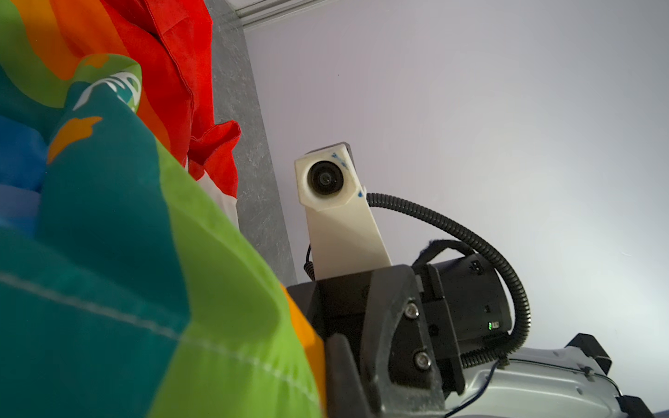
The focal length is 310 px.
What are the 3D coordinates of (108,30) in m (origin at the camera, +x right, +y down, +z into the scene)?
(-0.175, -0.129, 0.219)

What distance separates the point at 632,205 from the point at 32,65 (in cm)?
95.6

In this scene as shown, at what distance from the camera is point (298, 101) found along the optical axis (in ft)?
2.31

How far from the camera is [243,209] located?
47.9 centimetres

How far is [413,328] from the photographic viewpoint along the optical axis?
0.14 metres

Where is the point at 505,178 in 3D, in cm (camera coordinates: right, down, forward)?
(37.0, -6.6, 69.7)

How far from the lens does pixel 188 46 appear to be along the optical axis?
29.4 cm

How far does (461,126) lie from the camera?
0.69 m

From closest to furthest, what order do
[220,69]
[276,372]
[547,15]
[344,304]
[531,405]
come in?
[276,372]
[344,304]
[531,405]
[220,69]
[547,15]

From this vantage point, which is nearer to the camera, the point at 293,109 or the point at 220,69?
the point at 220,69

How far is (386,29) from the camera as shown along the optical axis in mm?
676

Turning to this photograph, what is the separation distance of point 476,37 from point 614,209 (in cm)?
44.4

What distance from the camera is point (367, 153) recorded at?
0.71 metres

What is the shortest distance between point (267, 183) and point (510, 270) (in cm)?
49.0

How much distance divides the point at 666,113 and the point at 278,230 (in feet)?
2.70

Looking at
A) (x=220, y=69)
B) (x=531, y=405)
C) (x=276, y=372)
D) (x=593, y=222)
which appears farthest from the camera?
(x=593, y=222)

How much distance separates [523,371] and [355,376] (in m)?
0.28

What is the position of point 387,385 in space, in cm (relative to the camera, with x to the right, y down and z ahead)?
(1.6, 5.0, 10.3)

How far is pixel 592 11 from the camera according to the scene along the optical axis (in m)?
0.65

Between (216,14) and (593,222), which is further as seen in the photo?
(593,222)

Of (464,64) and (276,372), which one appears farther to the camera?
(464,64)

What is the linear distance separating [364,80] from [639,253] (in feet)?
2.20

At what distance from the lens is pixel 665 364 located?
0.72 metres
